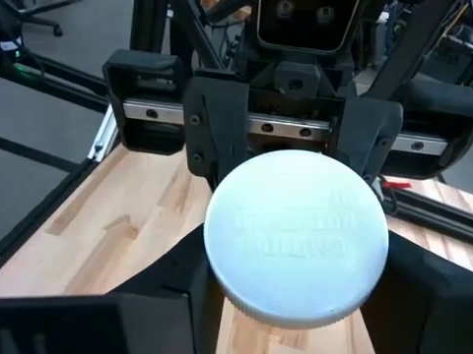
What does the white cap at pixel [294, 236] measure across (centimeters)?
4.2

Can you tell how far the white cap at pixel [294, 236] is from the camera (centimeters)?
7.3

